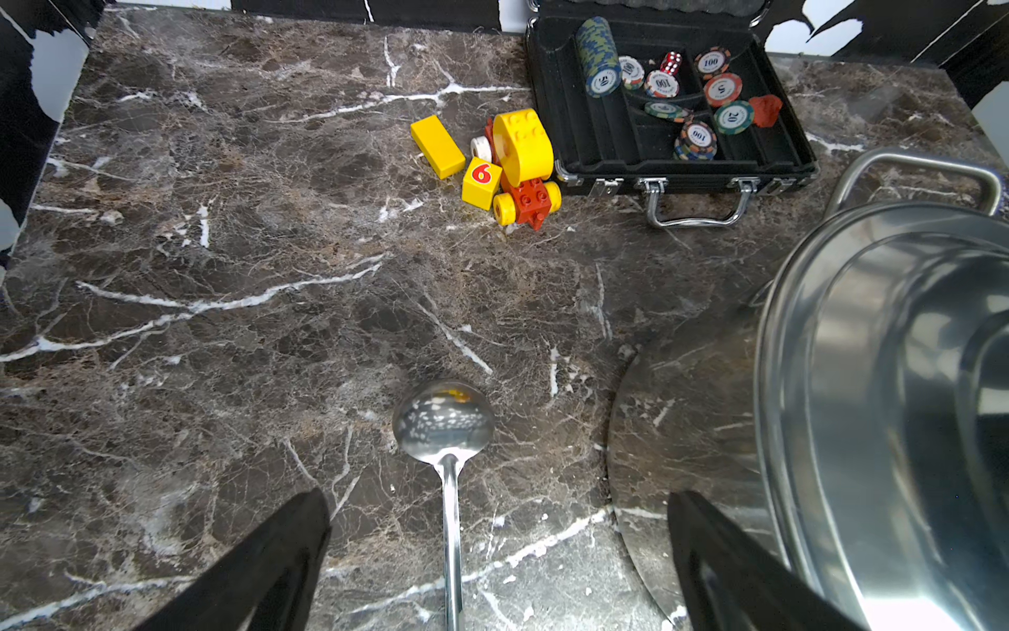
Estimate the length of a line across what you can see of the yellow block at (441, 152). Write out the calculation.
Actual size ≈ 6.3 cm
Opposite edges: (421, 120), (455, 173)
Apparent size = √((455 − 421)² + (173 − 120)²) = 63 px
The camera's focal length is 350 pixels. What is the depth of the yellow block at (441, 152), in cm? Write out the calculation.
Distance = focal length × actual size ÷ apparent size = 350 × 6.3 ÷ 63 = 35.0 cm
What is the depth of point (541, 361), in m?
0.304
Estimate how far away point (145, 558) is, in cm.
22.6
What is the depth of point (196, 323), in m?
0.277
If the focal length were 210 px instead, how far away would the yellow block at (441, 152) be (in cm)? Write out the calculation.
Distance = focal length × actual size ÷ apparent size = 210 × 6.3 ÷ 63 = 21.0 cm
